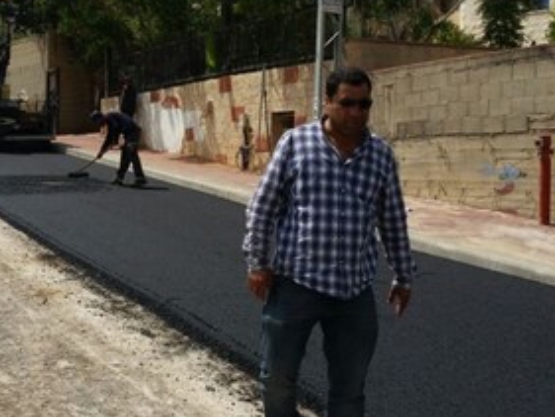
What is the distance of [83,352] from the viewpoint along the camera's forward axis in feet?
18.6

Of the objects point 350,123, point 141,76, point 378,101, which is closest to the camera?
point 350,123

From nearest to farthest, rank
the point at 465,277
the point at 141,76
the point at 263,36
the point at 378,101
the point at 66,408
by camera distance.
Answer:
1. the point at 66,408
2. the point at 465,277
3. the point at 378,101
4. the point at 263,36
5. the point at 141,76

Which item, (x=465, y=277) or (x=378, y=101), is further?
(x=378, y=101)

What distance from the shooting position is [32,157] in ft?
60.1

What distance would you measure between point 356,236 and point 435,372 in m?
2.07

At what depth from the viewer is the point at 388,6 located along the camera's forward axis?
2307 cm

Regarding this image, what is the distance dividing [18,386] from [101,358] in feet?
2.17

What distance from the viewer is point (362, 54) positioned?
51.8 ft

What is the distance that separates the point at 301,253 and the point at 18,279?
4426 millimetres

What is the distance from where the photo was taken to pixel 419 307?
726 centimetres

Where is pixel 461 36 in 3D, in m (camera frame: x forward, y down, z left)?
(26.85, -4.76, -5.06)

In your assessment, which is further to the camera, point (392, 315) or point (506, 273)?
point (506, 273)

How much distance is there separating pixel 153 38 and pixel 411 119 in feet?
40.3

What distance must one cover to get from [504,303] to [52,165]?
10928mm

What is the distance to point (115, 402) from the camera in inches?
191

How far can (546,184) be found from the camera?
480 inches

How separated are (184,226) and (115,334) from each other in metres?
4.35

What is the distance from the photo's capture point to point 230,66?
66.5 feet

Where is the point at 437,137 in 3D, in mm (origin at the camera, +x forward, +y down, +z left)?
(14121, -1038, -2310)

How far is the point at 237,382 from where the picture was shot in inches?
208

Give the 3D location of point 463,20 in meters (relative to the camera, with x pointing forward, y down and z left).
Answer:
(33.93, -6.57, -6.47)

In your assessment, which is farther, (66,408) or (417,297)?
(417,297)
